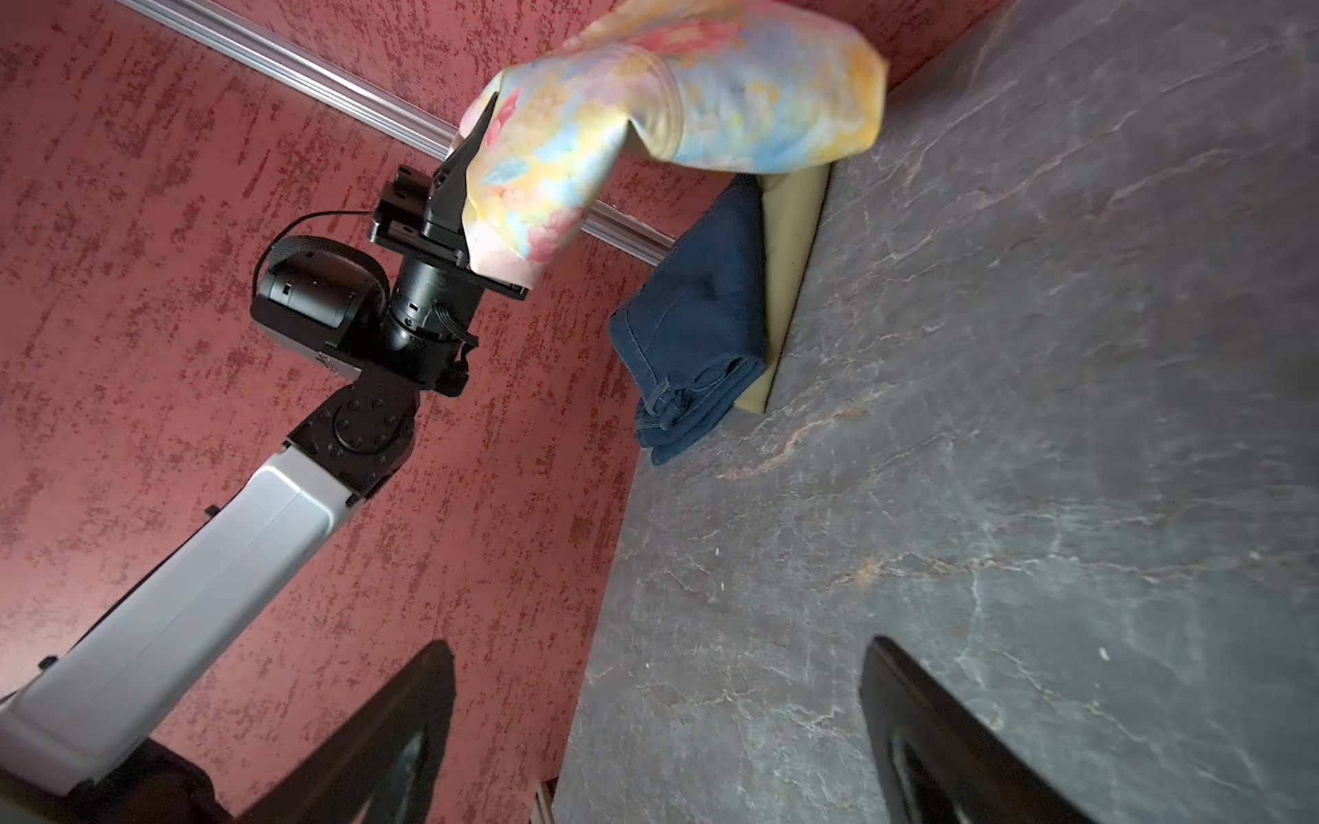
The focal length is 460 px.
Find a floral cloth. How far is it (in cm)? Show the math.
Location: (707, 84)
Edge pixels: (467, 189), (854, 31)
Size in the image = sqrt((854 - 467)^2 + (189 - 31)^2) = 418 px
True size: about 20.8 cm
Distance from the camera = focal length * true size / size in the image = 460 * 20.8 / 418 = 22.9 cm
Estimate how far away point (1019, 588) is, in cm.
20.2
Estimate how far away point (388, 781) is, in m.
0.07
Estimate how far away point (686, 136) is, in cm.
21.9
